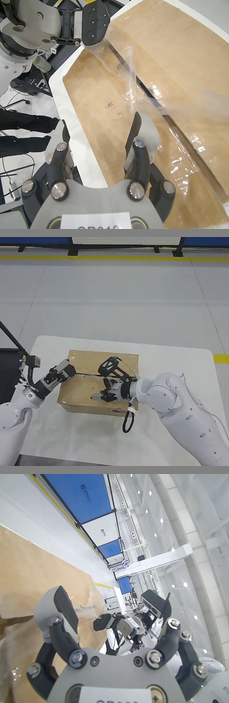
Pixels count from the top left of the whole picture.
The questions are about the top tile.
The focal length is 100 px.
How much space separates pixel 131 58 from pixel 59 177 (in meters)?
0.160

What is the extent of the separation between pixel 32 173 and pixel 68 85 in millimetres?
1574

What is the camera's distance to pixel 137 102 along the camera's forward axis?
0.143 meters

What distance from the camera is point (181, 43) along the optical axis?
143 mm

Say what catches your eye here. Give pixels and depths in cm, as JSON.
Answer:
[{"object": "box", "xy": [89, 121], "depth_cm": 17.9}]

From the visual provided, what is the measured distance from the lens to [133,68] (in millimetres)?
151

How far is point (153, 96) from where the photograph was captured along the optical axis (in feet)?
0.452

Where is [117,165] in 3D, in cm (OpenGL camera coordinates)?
(0.3, -7.0, -14.3)

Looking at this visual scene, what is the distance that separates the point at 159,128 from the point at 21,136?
188.9 cm

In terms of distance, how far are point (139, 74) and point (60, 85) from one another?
0.432 meters

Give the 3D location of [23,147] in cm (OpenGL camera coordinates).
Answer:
(-70.6, -25.8, -72.3)

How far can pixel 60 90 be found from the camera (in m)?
0.454

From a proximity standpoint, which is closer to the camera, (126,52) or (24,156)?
(126,52)

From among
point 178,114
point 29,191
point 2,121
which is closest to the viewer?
point 29,191

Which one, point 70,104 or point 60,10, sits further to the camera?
point 70,104

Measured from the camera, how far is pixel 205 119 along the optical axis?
117mm

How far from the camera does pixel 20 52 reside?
15.4 cm

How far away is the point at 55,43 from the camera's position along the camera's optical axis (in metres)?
0.145
